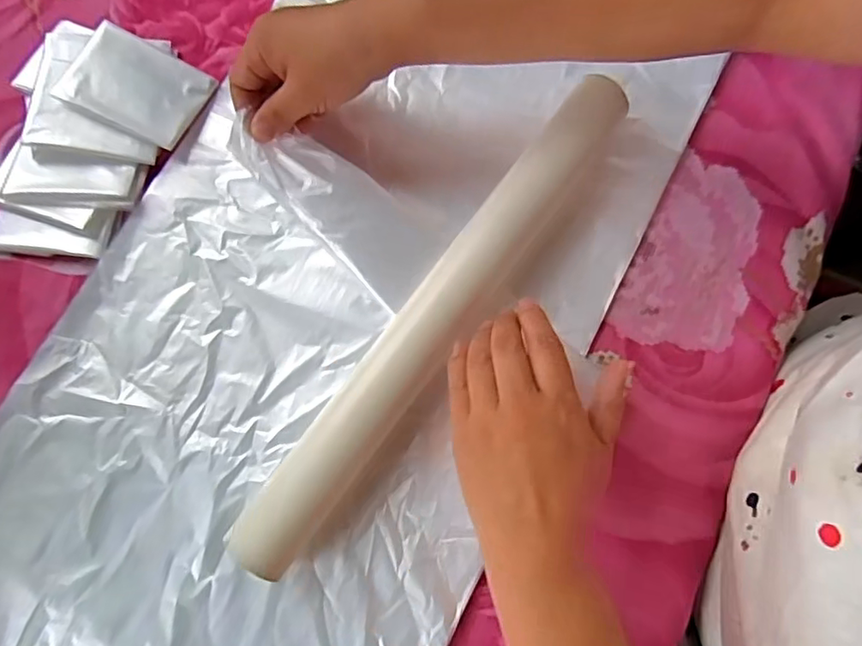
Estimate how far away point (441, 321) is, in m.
0.32
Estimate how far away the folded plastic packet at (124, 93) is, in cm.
38.1
